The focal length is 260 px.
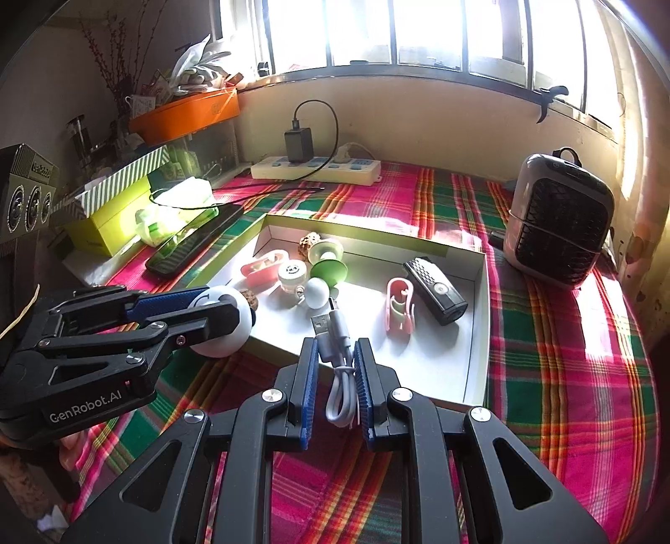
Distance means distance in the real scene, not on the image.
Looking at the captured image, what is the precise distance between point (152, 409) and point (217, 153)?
0.556m

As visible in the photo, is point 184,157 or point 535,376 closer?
point 535,376

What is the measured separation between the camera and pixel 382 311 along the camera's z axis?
0.704ft

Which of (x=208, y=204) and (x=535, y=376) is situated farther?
(x=208, y=204)

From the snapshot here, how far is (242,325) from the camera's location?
137 millimetres

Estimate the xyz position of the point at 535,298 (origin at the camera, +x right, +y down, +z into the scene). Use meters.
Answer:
(0.209, 0.018, 0.206)

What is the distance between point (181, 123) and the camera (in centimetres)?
37.2

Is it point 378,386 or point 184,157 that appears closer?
point 378,386

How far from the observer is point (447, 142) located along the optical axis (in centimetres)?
42.6

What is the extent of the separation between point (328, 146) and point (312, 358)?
0.536m

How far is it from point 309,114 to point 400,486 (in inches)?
24.51

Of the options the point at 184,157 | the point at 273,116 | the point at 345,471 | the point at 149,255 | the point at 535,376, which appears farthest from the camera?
the point at 273,116

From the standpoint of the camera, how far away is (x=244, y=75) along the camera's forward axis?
16.98 inches

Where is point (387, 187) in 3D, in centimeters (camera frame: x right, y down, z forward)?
(9.1, -15.6, 40.5)

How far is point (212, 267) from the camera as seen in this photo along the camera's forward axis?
8.95 inches

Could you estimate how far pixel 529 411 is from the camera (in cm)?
13.1

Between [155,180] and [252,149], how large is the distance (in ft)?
0.861

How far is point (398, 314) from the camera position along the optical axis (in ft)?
0.646

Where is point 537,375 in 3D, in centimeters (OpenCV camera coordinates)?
(16.7, 7.7, 15.0)

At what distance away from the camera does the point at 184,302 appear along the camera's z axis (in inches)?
5.48

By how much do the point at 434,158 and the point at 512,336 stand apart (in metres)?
0.415

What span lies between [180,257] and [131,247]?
17.5cm

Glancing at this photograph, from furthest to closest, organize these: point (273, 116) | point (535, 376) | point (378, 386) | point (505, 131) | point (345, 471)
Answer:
1. point (273, 116)
2. point (505, 131)
3. point (535, 376)
4. point (345, 471)
5. point (378, 386)
